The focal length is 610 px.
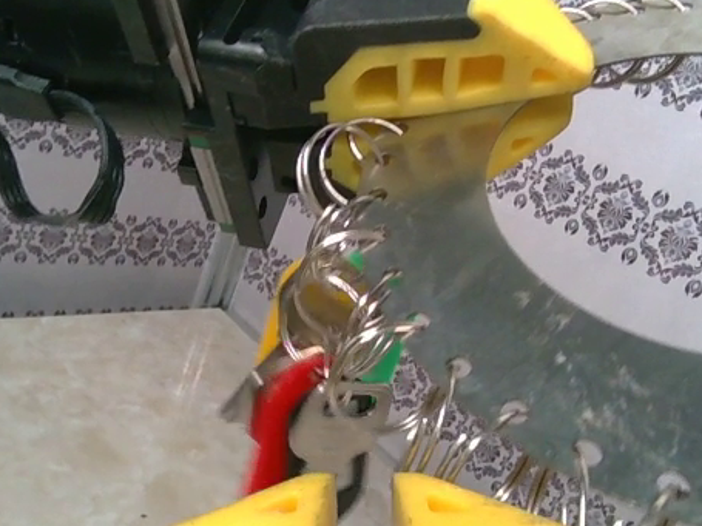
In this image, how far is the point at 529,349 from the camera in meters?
0.10

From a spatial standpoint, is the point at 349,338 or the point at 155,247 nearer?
the point at 349,338

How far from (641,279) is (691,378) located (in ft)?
1.60

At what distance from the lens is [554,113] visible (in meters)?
0.15

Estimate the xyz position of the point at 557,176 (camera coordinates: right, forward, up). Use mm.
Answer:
(200, 583, 83)

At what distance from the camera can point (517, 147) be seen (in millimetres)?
154

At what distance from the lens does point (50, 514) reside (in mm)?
441

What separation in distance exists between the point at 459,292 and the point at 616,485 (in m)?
0.04

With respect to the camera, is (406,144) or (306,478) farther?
(406,144)

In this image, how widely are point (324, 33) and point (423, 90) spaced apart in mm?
28

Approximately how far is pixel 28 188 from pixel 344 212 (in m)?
0.64

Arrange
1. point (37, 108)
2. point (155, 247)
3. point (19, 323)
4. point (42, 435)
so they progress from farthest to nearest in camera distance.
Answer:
point (155, 247)
point (19, 323)
point (42, 435)
point (37, 108)

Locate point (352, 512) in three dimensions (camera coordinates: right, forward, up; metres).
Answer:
(0.002, 0.563, -0.234)

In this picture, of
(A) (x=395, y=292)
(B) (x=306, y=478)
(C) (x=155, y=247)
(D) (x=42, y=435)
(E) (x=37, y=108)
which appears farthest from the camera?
(C) (x=155, y=247)

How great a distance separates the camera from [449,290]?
0.350ft

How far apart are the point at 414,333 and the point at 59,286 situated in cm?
73.0

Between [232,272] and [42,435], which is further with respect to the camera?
[232,272]

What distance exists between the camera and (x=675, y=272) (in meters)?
0.51

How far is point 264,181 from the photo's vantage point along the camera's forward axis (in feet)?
0.55

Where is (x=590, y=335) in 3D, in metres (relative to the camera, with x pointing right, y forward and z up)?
(0.038, 0.096, -0.012)

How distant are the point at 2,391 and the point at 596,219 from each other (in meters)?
0.56

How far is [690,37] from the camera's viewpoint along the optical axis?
0.15m

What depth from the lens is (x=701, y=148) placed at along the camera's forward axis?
1.647 ft
